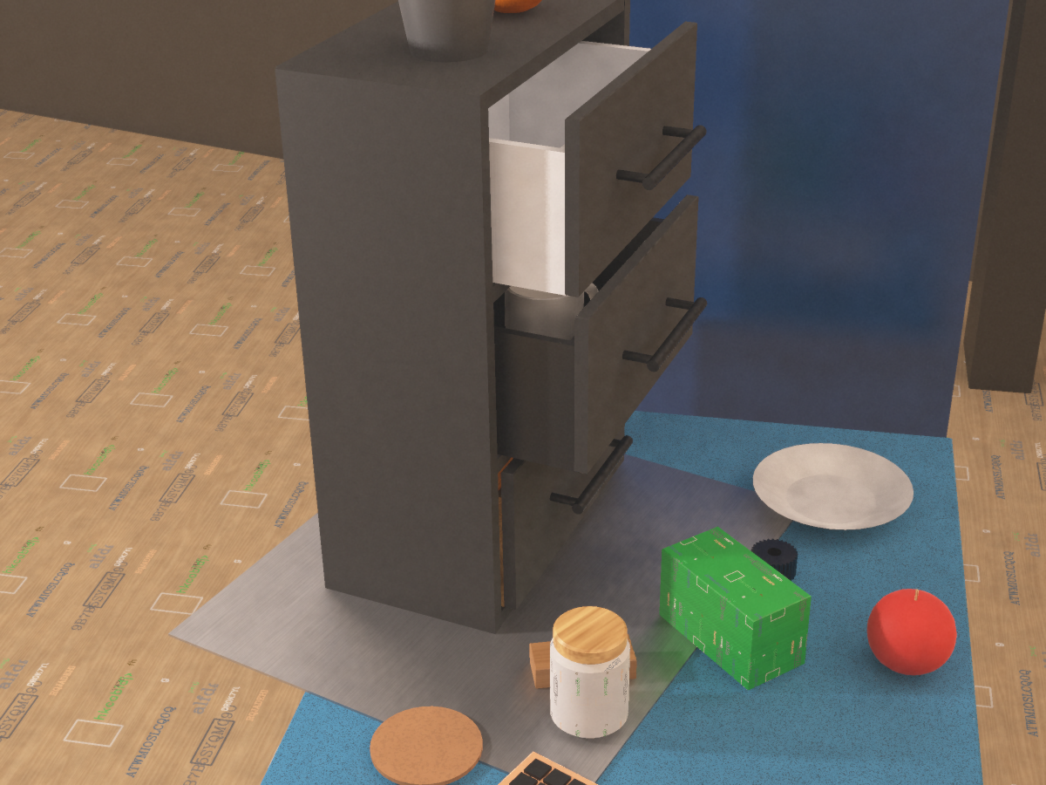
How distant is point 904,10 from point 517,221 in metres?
0.631

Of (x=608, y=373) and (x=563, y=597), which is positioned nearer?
(x=608, y=373)

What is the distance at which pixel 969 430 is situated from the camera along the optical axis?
3505 mm

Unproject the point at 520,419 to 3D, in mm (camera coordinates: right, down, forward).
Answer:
(-2, 22, 1280)

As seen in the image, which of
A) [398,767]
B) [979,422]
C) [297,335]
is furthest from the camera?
[297,335]

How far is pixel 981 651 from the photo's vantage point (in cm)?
281.6

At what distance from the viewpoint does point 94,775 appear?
8.419ft

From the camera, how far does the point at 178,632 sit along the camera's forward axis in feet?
4.539

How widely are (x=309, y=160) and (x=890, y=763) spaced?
675 millimetres

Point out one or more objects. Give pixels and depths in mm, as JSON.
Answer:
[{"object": "plate", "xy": [832, 486], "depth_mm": 1572}, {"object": "box", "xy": [734, 607], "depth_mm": 1285}]

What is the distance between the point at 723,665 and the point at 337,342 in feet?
1.433

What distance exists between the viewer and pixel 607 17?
52.84 inches

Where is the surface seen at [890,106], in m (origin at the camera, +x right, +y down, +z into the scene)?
(0.398, -0.310, 1.647)

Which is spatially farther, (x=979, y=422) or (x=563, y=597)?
(x=979, y=422)

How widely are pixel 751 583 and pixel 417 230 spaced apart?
0.420 meters

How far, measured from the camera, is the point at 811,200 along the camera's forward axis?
1.716 meters

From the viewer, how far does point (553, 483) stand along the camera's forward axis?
4.623 feet

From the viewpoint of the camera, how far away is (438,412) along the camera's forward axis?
1283 millimetres
